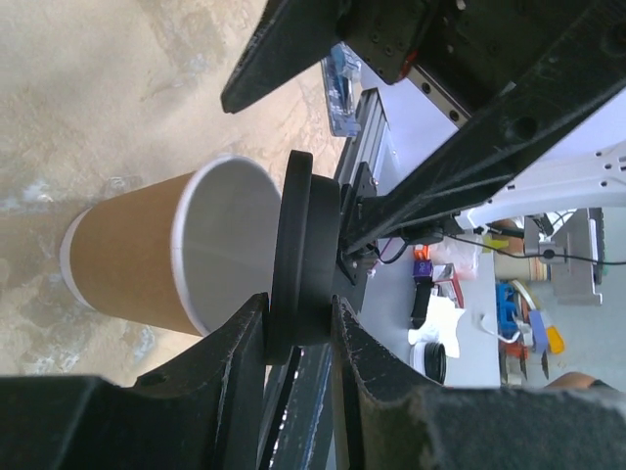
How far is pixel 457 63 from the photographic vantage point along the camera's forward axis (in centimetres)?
17.6

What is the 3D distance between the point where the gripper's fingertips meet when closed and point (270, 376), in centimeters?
23.1

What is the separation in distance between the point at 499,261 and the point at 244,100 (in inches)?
119.13

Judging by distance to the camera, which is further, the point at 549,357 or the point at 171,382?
the point at 549,357

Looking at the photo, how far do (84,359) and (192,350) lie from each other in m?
0.146

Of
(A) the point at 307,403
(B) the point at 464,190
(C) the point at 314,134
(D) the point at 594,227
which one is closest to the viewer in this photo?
(B) the point at 464,190

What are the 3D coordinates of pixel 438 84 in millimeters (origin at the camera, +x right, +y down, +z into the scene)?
(58, -75, 185)

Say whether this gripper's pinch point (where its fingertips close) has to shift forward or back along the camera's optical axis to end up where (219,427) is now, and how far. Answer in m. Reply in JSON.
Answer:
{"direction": "back", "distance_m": 0.080}

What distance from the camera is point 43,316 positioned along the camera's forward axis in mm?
179

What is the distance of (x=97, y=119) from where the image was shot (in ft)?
0.689

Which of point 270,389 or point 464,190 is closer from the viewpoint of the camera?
point 464,190

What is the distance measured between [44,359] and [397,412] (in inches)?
7.81

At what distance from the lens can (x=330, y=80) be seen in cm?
52.3

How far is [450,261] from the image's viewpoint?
0.893 meters

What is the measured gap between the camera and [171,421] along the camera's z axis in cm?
4.7

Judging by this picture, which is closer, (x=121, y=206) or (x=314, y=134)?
(x=121, y=206)

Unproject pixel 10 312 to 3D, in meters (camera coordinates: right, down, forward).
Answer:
(-0.137, 0.033, 0.167)

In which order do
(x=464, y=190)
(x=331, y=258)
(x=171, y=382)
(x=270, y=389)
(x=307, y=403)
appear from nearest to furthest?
(x=171, y=382) → (x=331, y=258) → (x=464, y=190) → (x=270, y=389) → (x=307, y=403)

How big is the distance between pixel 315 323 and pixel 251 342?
38 mm

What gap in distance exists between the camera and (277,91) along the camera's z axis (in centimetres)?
39.5

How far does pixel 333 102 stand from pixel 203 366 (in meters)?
0.500

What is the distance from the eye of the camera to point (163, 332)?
0.798 ft

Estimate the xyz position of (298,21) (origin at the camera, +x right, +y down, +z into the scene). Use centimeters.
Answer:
(-0.9, -9.6, 16.7)

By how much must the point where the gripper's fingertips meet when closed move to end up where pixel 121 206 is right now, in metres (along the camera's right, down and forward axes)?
(-0.081, -0.039, 0.022)

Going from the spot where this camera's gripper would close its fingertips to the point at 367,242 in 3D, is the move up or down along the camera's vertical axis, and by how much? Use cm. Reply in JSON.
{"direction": "up", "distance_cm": 2.3}

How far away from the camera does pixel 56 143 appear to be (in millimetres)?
189

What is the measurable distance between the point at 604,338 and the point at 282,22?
290.5cm
